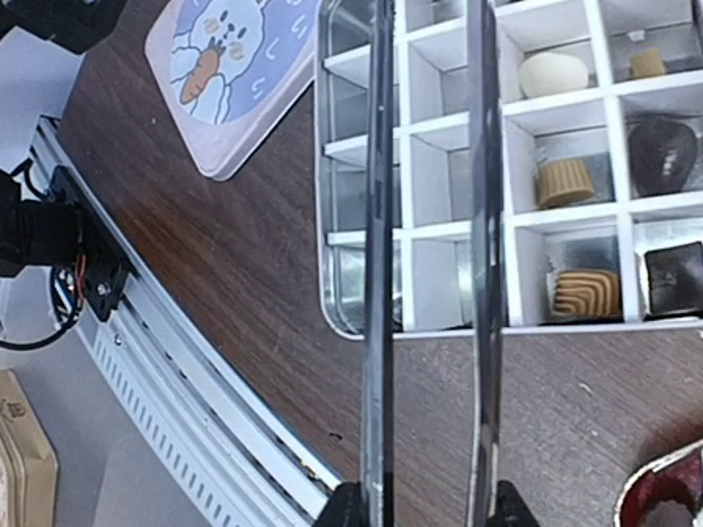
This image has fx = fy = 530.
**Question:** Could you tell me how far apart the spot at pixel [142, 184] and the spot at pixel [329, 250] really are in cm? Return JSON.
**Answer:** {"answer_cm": 25.9}

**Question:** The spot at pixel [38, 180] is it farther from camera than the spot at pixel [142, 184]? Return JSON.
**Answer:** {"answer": true}

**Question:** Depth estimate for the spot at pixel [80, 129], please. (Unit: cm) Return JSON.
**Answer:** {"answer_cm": 51.8}

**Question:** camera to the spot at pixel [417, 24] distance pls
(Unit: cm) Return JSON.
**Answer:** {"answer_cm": 23.9}

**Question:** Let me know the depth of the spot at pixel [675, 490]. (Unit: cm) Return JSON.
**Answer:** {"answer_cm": 19.4}

